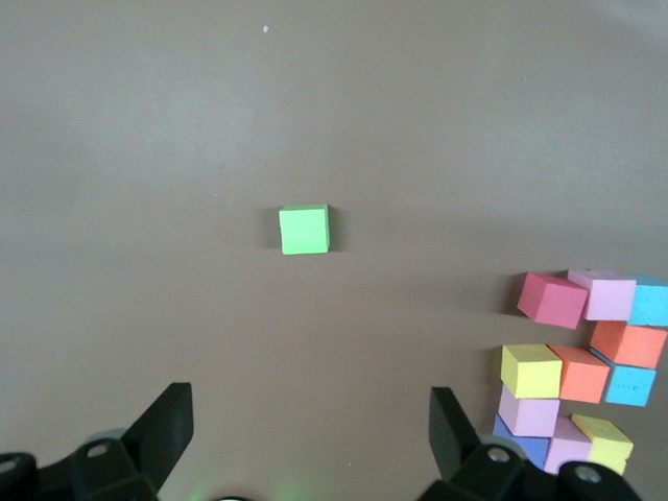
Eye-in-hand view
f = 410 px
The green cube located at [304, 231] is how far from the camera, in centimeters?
54.2 cm
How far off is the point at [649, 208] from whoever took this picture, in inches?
23.5 in
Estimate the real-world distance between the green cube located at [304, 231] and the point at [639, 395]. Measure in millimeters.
544 mm
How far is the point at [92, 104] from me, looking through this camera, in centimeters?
56.9 cm
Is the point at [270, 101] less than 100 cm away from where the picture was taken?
Yep
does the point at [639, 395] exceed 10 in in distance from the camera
Yep
